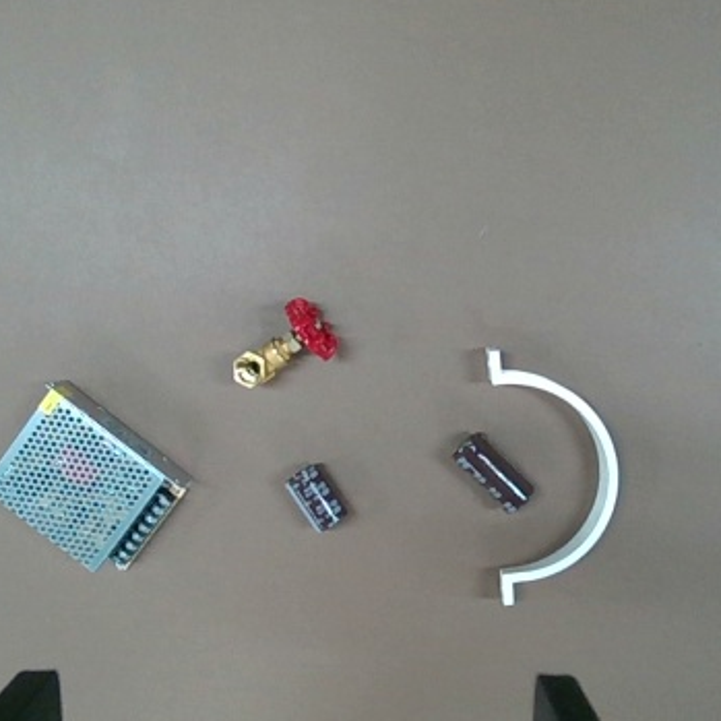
select one, left or right: which side of the red valve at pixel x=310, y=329 is the meshed power supply on in the picture?
[A] left [B] right
Answer: [A]
Toward the meshed power supply, does the red valve need to move up or down in the image?
[A] up [B] down
Answer: [B]
Is the meshed power supply less than 30 centimeters wide?
[A] Yes [B] No
Answer: [A]
